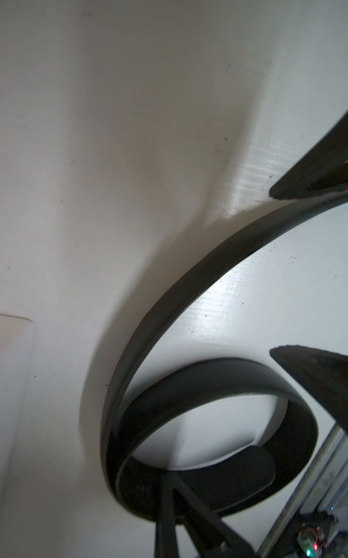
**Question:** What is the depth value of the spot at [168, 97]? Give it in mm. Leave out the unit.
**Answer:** 112

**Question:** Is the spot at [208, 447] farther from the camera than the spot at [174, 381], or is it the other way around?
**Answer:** spot at [208, 447]

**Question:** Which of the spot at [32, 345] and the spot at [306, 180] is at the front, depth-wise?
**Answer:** spot at [306, 180]

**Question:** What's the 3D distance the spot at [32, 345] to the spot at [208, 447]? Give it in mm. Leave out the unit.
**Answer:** 189

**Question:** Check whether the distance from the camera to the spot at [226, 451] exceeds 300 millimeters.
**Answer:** no

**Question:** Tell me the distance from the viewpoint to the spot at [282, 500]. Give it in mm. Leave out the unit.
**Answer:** 266

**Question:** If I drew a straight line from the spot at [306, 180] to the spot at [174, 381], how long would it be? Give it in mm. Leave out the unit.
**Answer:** 154

